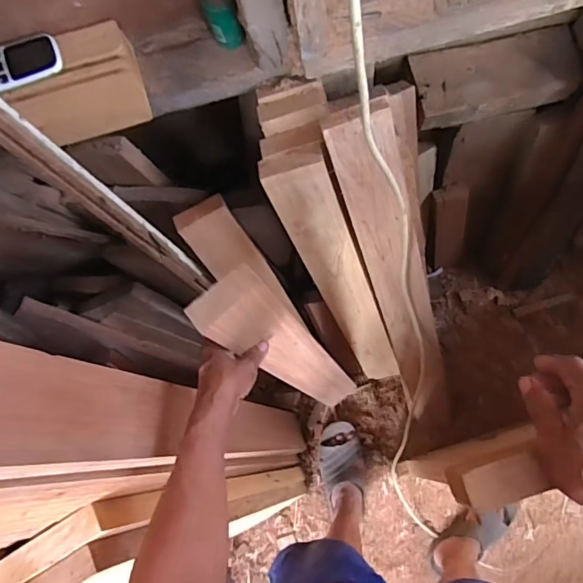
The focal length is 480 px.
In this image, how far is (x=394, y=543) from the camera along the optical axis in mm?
1230

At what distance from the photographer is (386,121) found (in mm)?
612

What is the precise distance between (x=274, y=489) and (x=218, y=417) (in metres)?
0.56

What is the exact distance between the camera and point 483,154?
40.42 inches

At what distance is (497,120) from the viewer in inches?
38.13

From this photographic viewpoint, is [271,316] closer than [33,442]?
No

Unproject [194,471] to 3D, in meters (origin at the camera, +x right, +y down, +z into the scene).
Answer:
(-0.099, 0.191, 0.515)

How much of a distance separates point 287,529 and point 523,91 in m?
1.17

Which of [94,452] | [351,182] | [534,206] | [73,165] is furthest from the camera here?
[534,206]

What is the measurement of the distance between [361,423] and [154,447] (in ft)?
2.62

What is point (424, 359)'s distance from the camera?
0.96 meters

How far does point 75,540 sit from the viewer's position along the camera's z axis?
22.20 inches

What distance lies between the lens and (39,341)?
1.04 meters

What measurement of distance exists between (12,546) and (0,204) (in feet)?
1.58

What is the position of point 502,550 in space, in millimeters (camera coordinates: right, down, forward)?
(563, 693, 1196)

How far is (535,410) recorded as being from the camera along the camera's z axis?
397 millimetres

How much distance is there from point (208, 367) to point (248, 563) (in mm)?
900

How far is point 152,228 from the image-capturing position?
2.413 feet

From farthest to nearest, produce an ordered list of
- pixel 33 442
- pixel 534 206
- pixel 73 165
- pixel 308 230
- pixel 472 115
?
pixel 534 206
pixel 472 115
pixel 308 230
pixel 73 165
pixel 33 442

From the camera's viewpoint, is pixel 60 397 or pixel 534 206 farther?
pixel 534 206

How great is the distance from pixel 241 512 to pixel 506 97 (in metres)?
0.90

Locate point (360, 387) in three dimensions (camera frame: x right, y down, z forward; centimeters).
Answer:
(19.4, 26.7, 129.9)
